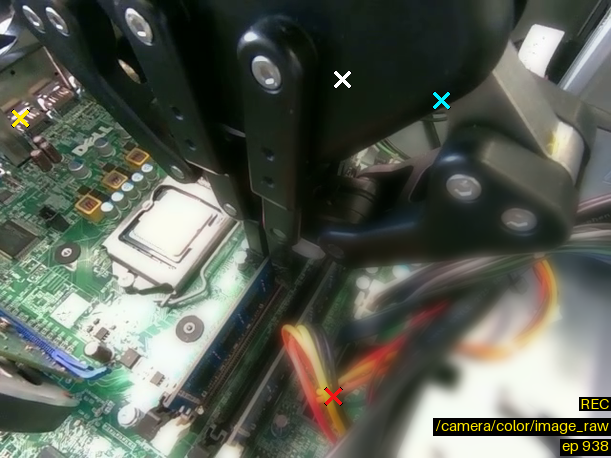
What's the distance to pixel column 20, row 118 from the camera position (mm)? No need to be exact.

about 219mm

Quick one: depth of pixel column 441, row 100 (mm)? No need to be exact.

about 62mm

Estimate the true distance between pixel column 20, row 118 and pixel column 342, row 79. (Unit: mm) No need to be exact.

about 235mm

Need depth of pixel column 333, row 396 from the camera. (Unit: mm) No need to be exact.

about 91mm

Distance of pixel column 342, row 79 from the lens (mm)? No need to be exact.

about 66mm

